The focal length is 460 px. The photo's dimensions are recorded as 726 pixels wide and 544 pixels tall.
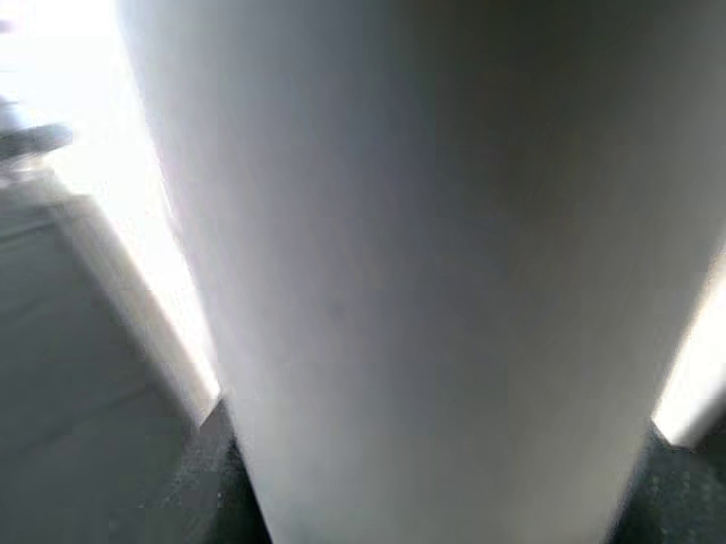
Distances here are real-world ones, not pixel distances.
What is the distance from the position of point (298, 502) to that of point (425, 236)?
0.044m

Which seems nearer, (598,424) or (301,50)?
(301,50)

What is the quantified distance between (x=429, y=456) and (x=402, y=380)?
0.012 m

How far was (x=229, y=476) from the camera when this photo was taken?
63mm

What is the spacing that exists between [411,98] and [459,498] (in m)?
0.047

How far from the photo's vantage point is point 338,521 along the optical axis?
61mm

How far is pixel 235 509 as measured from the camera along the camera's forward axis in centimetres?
6.2

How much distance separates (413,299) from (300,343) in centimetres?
1.3

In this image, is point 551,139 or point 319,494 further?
point 319,494

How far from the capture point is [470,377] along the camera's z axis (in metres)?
0.046

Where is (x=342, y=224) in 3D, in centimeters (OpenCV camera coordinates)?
(-0.2, -0.4, 3.9)

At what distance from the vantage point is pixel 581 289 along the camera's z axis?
4.3 cm

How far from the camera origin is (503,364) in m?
0.046

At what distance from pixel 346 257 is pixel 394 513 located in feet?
0.122

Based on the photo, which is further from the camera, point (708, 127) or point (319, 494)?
point (319, 494)

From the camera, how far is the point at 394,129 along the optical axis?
0.115 feet

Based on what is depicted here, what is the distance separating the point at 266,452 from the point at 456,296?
0.035 m

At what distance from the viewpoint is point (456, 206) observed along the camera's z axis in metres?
0.038

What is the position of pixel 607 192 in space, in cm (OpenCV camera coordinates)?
(2.1, -0.6, 3.9)

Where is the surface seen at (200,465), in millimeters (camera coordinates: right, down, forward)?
(-23, 28, 66)

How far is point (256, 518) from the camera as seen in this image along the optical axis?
0.066m
